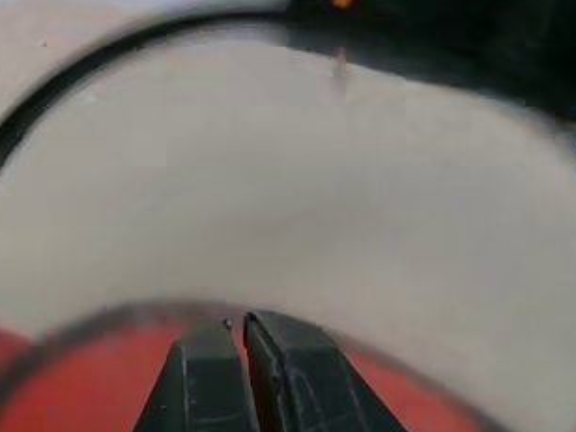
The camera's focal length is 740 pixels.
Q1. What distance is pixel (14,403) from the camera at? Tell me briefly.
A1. The depth is 20.9 cm.

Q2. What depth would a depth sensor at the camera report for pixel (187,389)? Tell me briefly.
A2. 7.3 cm or so.

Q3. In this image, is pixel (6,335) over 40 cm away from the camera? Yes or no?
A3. no

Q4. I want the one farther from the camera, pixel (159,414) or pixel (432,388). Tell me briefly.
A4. Pixel (432,388) is further.

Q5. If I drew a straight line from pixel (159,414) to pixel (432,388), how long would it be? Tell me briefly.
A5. They're about 21.2 cm apart.

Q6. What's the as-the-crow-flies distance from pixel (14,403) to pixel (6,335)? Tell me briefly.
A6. The distance is about 4.4 cm.

